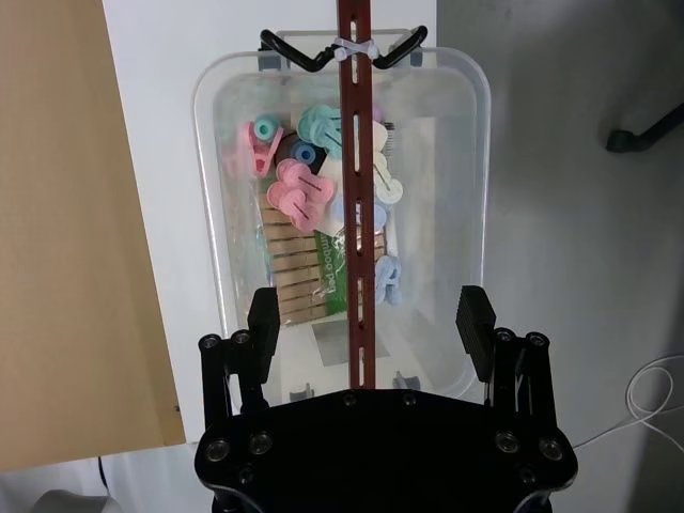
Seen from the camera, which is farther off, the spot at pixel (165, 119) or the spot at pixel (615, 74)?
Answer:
The spot at pixel (615, 74)
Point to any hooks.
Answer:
(290, 48)
